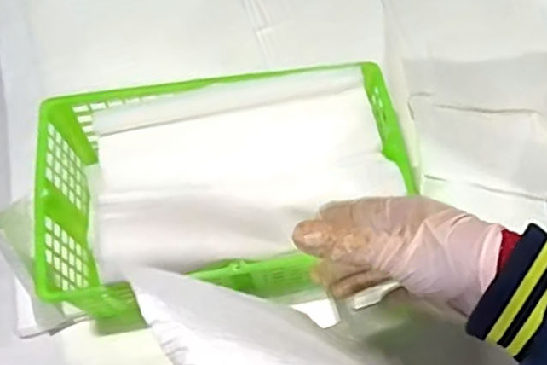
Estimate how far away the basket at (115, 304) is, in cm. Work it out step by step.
Edges: (32, 222), (415, 169)
Physical span ≈ 39.7 cm
Span in the image = √((415 − 32)² + (222 − 169)²) = 387 px
Focal length ≈ 640 px
Distance = focal length × physical span ÷ span in the image = 640 × 39.7 ÷ 387 = 65.7 cm
